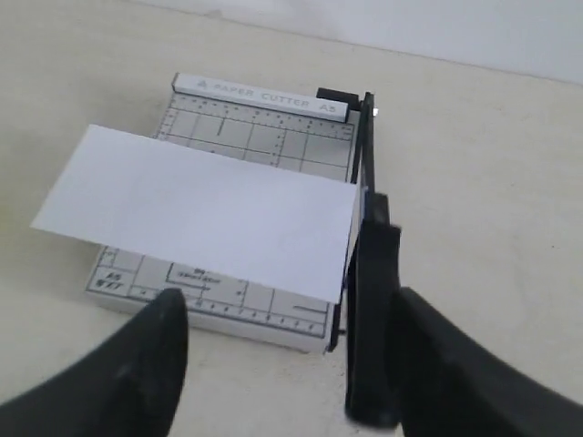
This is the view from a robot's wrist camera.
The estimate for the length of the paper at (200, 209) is 24.3 centimetres.
